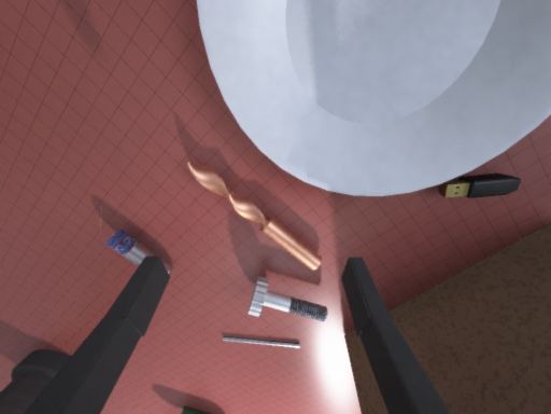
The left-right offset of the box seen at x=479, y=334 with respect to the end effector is 0.134 m to the right.
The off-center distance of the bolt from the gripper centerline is 0.017 m to the right.
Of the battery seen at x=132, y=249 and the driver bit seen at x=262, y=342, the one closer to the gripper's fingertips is the battery.
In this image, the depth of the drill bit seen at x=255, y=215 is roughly 0.140 m.
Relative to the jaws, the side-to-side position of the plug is 0.127 m to the right.
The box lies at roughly 0.125 m from the camera.
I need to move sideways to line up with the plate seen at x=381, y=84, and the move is 0.066 m to the right.
